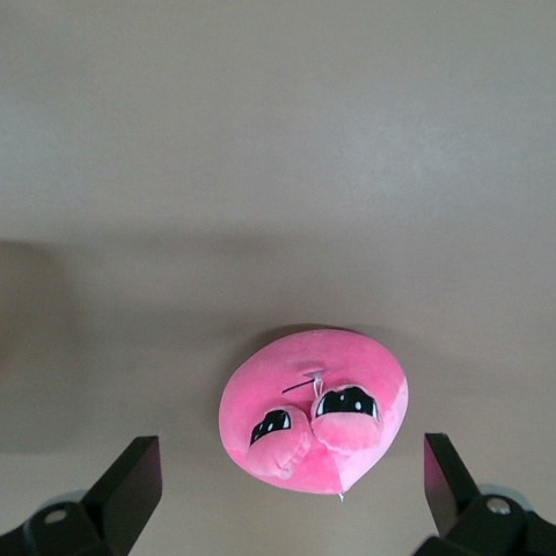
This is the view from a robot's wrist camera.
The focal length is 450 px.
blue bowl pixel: Can't see any blue bowl
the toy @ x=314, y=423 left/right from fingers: Right by 0.006 m
